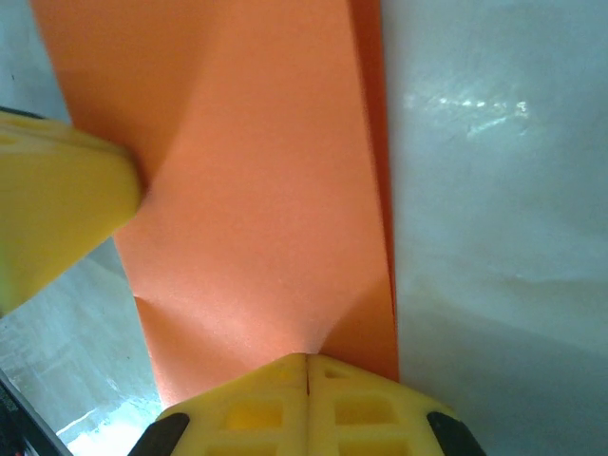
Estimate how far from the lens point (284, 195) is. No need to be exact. 0.08 metres from the camera.
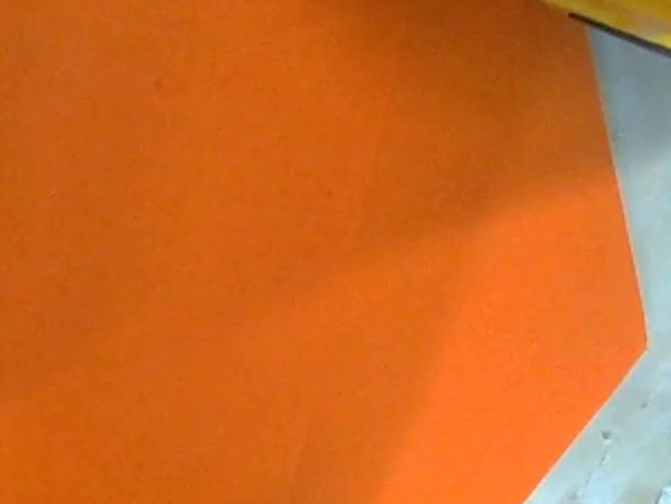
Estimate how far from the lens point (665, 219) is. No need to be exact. 0.13 metres from the camera.
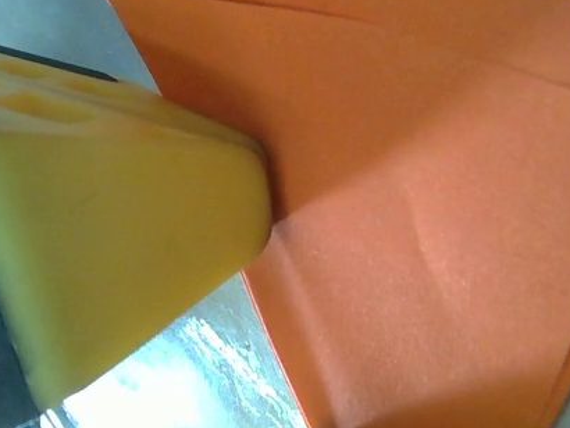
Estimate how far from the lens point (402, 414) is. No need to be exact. 0.07 metres from the camera.
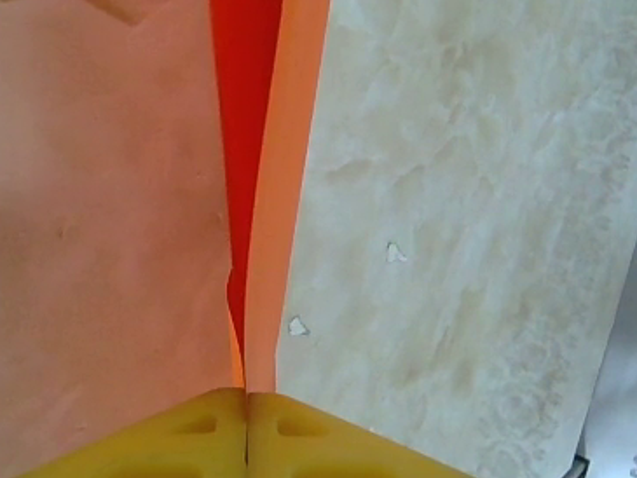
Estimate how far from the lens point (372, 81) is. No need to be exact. 0.19 metres from the camera.
